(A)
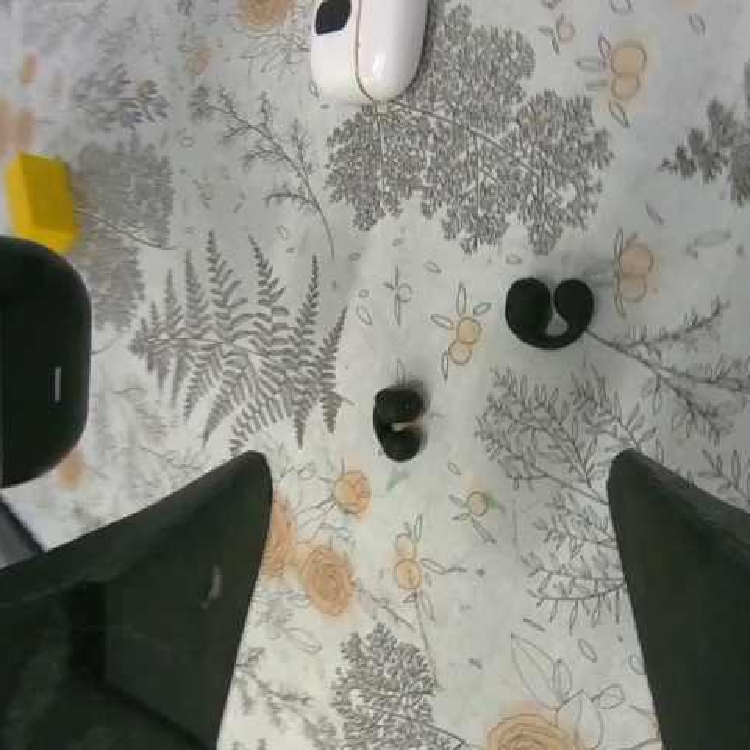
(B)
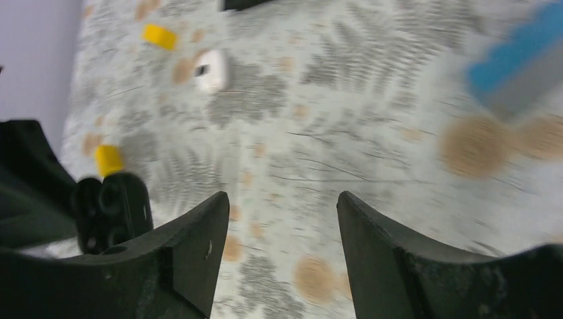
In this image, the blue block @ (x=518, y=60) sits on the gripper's right.
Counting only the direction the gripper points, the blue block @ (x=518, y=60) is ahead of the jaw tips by 3.1 inches.
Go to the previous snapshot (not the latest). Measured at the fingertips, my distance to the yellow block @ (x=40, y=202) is 13.5 inches.
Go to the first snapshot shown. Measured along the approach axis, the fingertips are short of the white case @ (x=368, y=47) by 6.0 inches.
